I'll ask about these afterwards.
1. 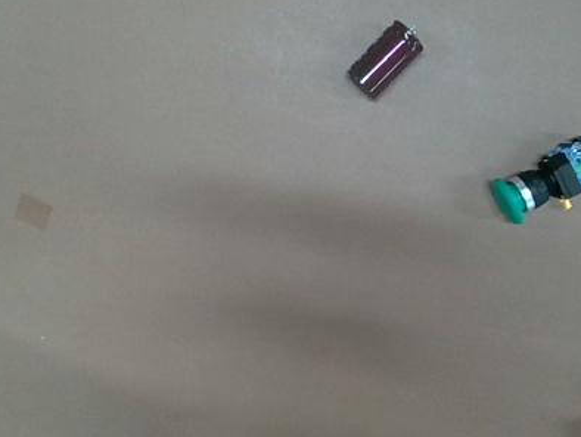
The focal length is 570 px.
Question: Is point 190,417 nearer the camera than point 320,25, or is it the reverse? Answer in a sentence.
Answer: Of the two, point 190,417 and point 320,25, the one nearest the camera is point 320,25.

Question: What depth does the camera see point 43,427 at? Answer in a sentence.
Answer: Point 43,427 lies at roughly 53.5 cm from the camera.

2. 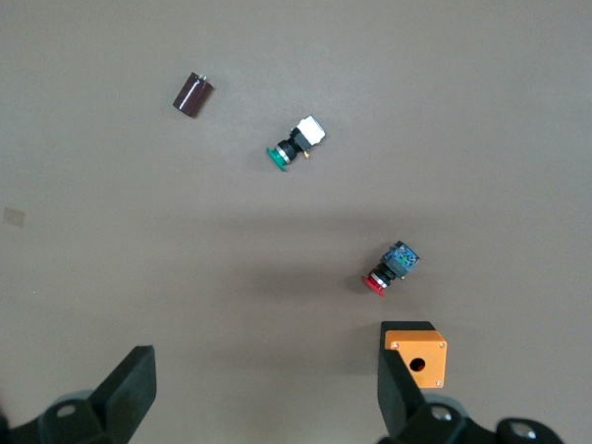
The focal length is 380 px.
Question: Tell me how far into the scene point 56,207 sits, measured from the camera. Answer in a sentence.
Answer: In camera coordinates, point 56,207 has a depth of 54.7 cm.

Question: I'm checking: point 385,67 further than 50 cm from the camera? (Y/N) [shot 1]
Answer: N

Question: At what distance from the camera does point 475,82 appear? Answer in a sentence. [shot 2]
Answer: The camera is separated from point 475,82 by 51.2 cm.

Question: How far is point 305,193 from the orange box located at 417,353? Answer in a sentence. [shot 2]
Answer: The Euclidean distance from point 305,193 to the orange box located at 417,353 measures 26.9 cm.

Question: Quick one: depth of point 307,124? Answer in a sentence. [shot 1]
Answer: The estimated depth of point 307,124 from the camera is 45.8 cm.

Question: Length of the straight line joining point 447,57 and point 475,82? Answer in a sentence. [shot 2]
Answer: The 3D distance between point 447,57 and point 475,82 comes to 5.2 cm.

